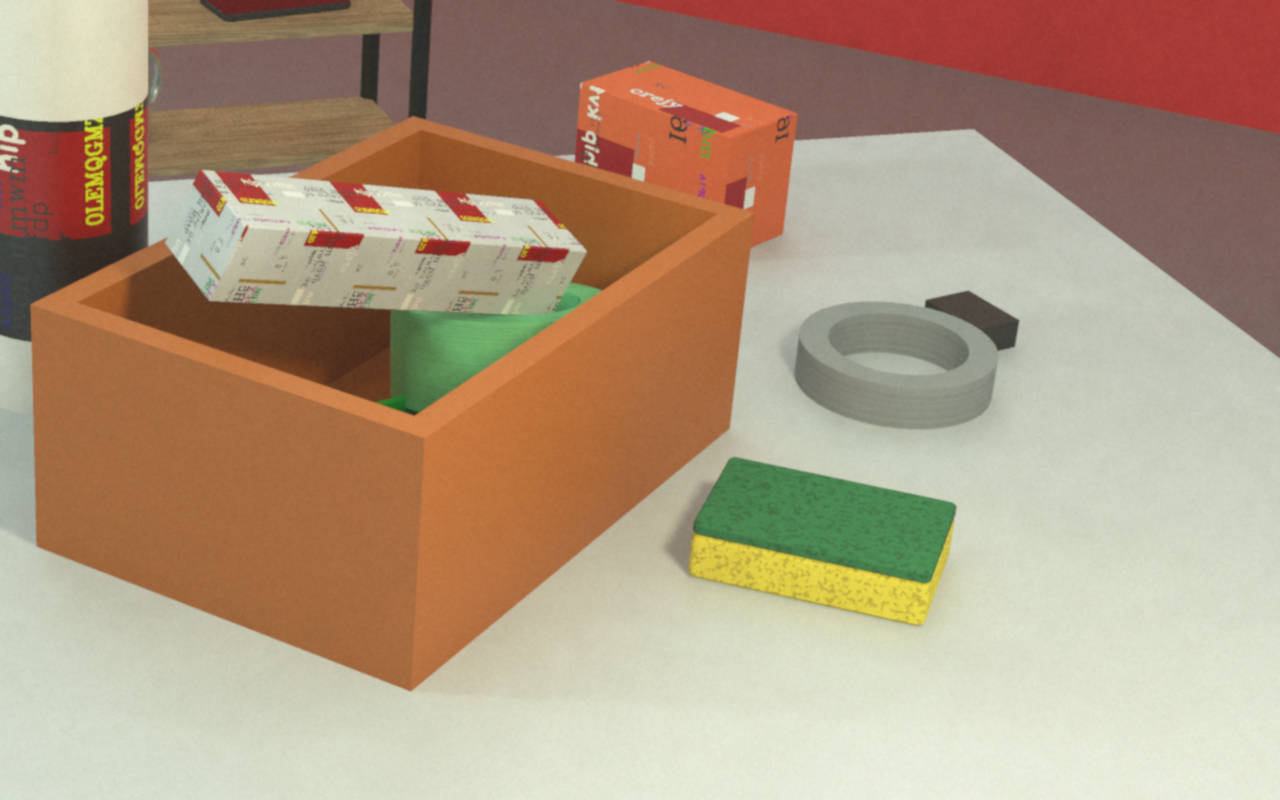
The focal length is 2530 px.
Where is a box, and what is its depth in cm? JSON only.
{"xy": [370, 246], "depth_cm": 111.0}
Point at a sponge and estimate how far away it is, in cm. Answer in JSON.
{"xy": [823, 540], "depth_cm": 114.6}
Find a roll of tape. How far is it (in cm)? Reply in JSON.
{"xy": [894, 390], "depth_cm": 130.8}
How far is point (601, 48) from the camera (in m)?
4.468
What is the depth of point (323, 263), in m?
1.099
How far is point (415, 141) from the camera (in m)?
1.308
